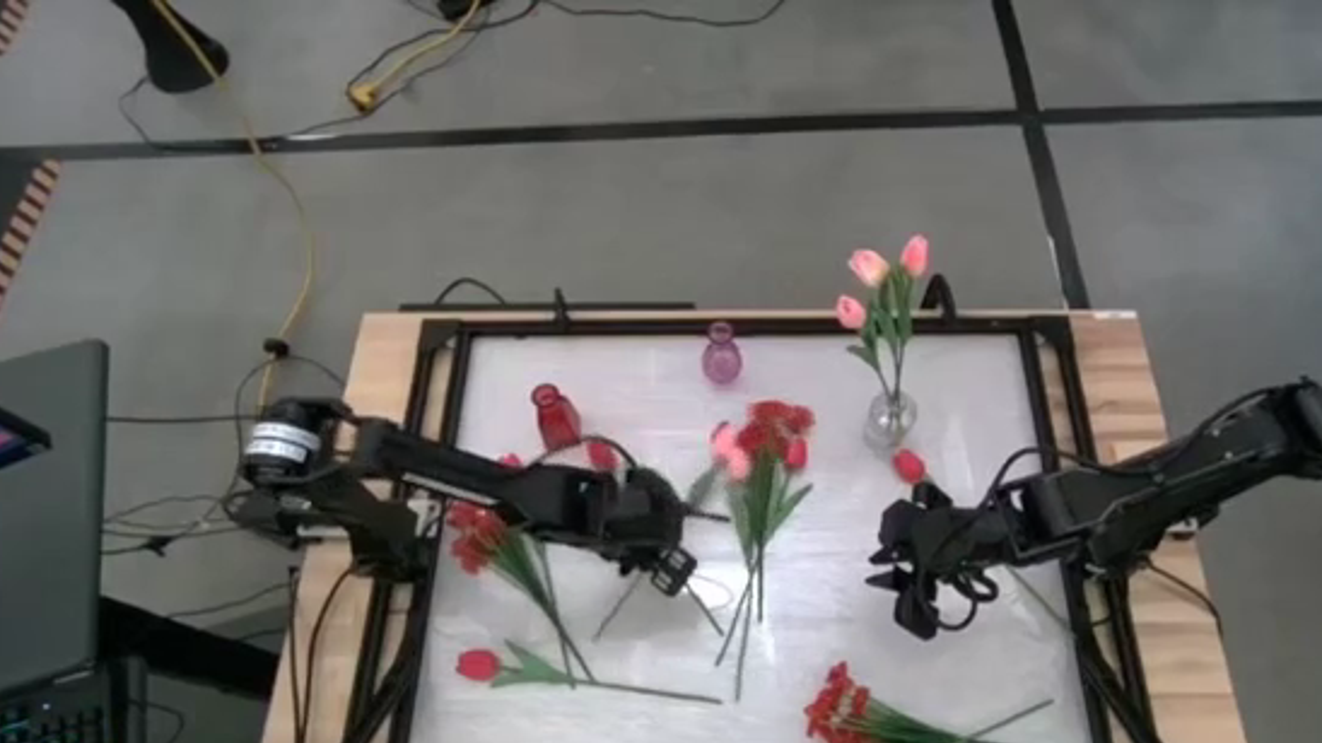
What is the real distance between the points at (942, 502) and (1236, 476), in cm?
29.6
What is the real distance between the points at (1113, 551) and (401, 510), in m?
0.835
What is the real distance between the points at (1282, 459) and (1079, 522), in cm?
18.1
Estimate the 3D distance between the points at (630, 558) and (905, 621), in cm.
32.9
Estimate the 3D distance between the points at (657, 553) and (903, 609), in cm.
29.6
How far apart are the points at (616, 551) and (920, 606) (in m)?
0.344
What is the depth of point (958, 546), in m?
0.727
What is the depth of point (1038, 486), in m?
0.747
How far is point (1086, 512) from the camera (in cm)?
72.3
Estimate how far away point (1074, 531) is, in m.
0.723
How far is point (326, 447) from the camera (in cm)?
72.6
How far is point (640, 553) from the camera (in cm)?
92.7
